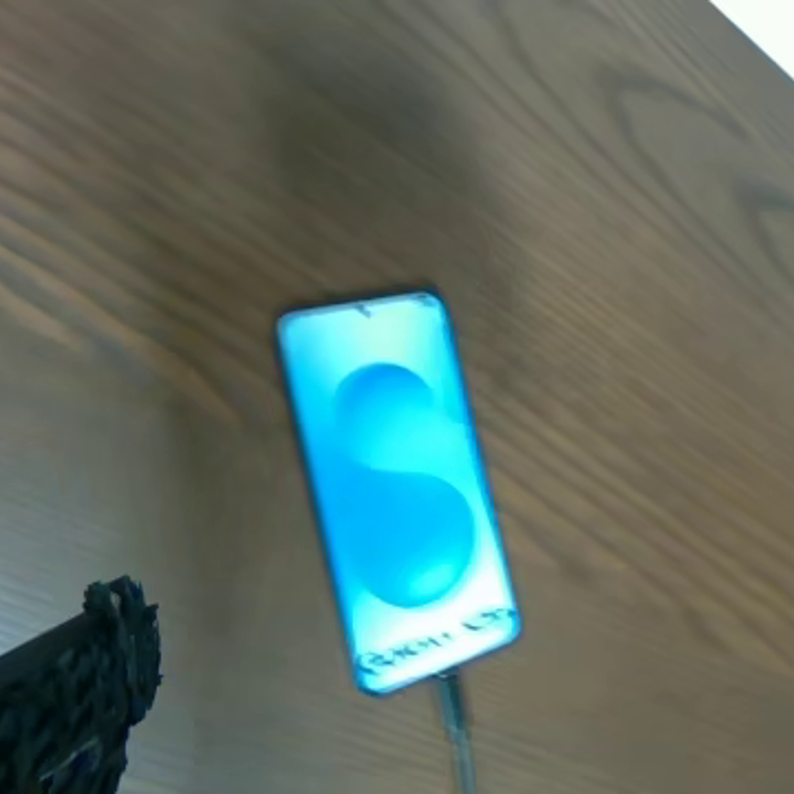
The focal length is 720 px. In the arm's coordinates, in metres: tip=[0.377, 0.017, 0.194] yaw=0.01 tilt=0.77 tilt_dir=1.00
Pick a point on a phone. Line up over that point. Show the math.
Phone: pixel (424, 594)
Going straight down, the gripper lands at: (227, 563)
Error right in the picture ≈ 0.077 m
Error up in the picture ≈ -0.013 m
Picture right, in the arm's axes = (cos(yaw), sin(yaw)) = (cos(0.01), sin(0.01)) = (1.000, 0.010)
Picture up, in the arm's axes = (-sin(yaw), cos(yaw)) = (-0.010, 1.000)
Move = error right × picture right + error up × picture up = 0.077 × (1.000, 0.010) + (-0.013) × (-0.010, 1.000) = (0.077, -0.012) m
New position = tip + move = (0.377, 0.017) + (0.077, -0.012) = (0.454, 0.005) m
Distance to move = √(0.077² + (-0.012)²) = 0.078 m
Lined up to begin with (within 0.02 m)? 0.078 ≥ 0.02, so no
